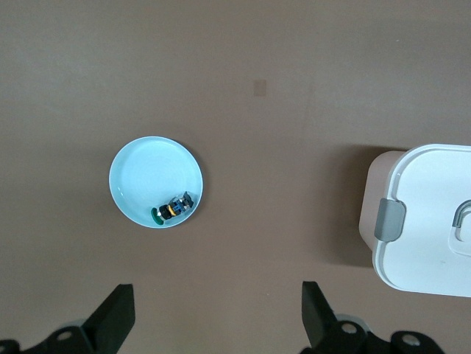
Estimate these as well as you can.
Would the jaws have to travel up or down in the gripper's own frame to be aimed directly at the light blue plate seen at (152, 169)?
Up
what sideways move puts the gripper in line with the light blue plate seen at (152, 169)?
Left 160 mm
